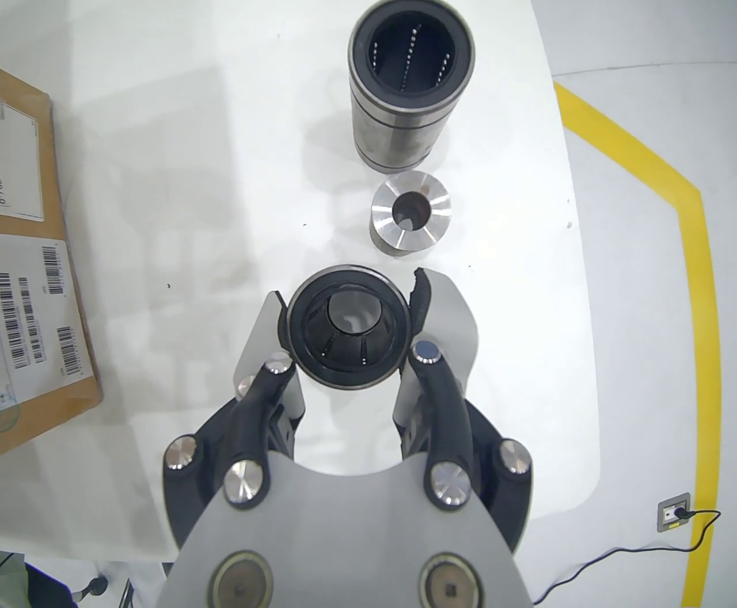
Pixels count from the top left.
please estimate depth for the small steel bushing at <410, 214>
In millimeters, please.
135 mm
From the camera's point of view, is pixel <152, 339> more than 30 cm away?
No
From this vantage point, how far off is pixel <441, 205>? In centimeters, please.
12.7 cm
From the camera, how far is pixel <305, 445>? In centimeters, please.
19.5 cm
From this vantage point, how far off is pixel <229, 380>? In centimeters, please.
19.3 cm
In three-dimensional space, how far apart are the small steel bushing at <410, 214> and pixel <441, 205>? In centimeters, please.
1.6 cm
